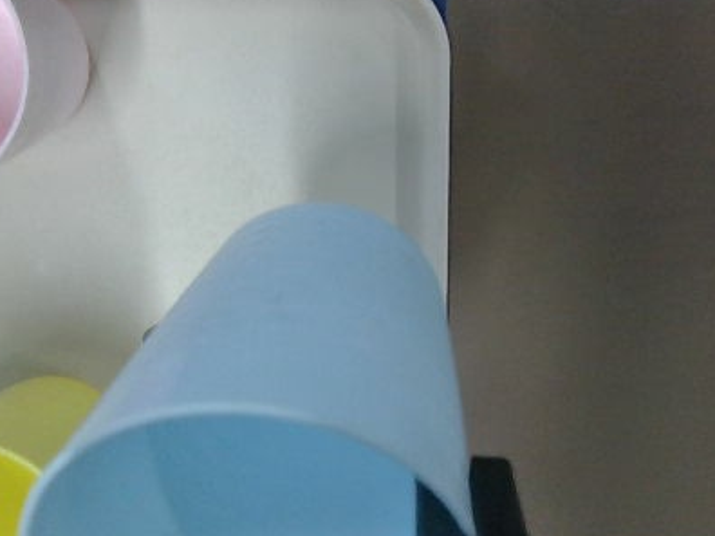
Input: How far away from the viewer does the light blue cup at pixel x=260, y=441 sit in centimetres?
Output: 18.3
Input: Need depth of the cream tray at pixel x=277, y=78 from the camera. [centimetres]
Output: 30.8
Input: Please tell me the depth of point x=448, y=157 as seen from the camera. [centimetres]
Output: 31.7
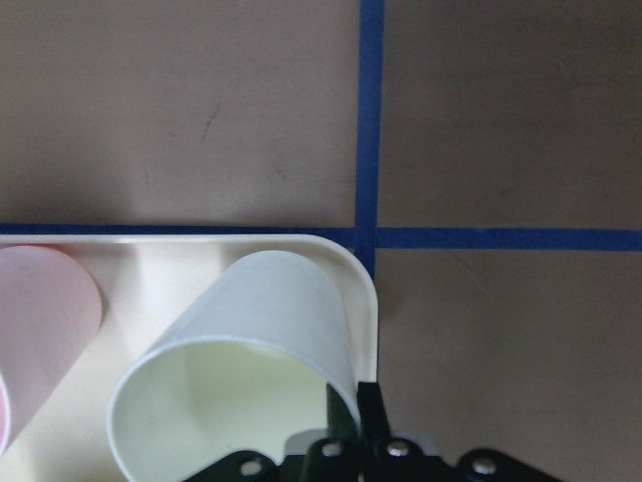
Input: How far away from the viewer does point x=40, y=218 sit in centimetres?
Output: 21.5
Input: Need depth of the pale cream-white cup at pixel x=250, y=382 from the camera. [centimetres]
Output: 18.9
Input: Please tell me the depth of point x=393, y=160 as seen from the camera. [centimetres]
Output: 20.4
